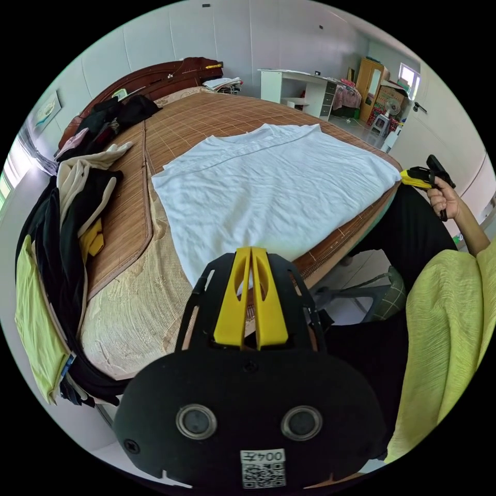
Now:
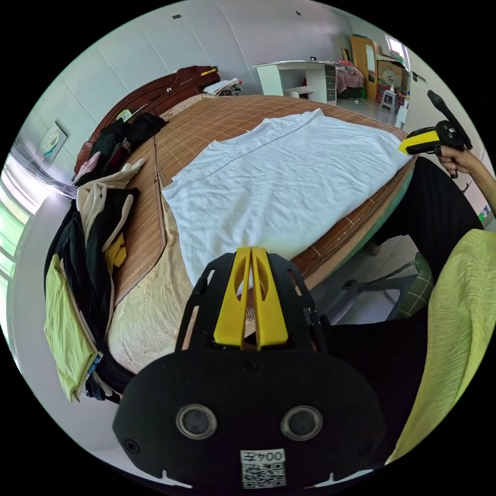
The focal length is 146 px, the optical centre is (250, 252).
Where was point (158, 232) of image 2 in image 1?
[143, 221]
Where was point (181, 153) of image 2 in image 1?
[174, 142]
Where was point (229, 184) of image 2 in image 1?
[227, 182]
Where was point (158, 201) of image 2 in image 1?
[145, 188]
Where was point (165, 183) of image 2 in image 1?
[153, 171]
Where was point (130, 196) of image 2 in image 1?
[113, 179]
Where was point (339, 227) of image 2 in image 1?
[332, 236]
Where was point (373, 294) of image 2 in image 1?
[345, 300]
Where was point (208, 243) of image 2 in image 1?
[207, 239]
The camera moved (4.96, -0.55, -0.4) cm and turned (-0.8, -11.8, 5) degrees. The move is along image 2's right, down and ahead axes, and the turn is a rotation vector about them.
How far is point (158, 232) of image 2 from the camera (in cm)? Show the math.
Match in image 1: (143, 221)
Lens distortion: too large to triangulate
Depth by eye ≈ 36.5 cm
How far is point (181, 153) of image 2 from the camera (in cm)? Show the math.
Match in image 1: (174, 142)
Lens distortion: too large to triangulate
Depth by eye ≈ 56.0 cm
